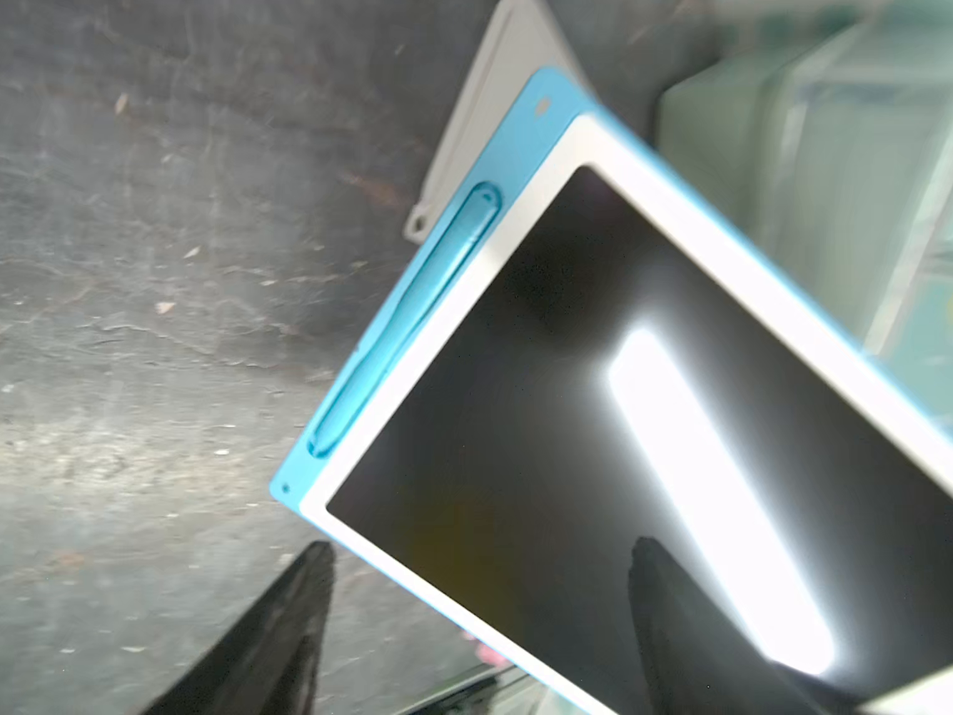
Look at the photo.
The stylus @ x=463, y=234 — how far ahead of the fingertips along the approach axis? Answer in a sentence. Answer: Counting only the direction the gripper points, the stylus is ahead of the jaw tips by 5.3 cm.
The tablet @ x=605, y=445 sideways from the fingers: how far? Answer in a sentence. Answer: The TCP must translate sideways to align with the tablet, by 4.2 cm to the right.
how far is the tablet in front of gripper along the direction its pointing
Answer in a sentence. Answer: The remaining forward travel before the fingers are even with the tablet is 4.5 cm.
